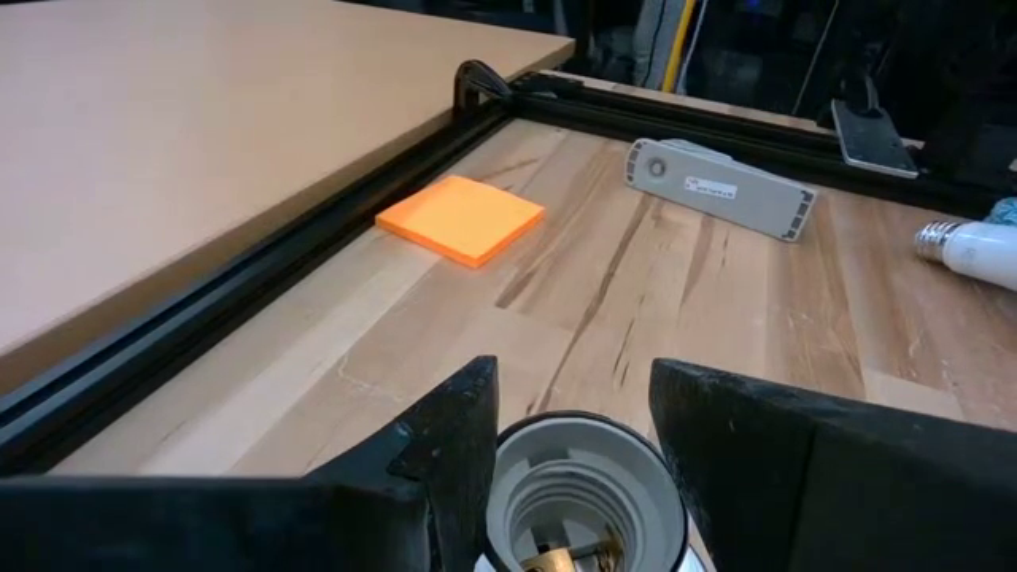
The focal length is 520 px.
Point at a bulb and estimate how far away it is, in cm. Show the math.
Location: (971, 251)
Endpoints: (963, 275), (972, 222)
Span in the image = √((972 - 963)² + (275 - 222)²) = 54 px
Physical span ≈ 3.2 cm
Distance from the camera = focal length × physical span / span in the image = 520 × 3.2 / 54 = 30.8 cm
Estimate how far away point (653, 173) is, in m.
0.369
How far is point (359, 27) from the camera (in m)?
0.746
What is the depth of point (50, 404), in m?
0.175
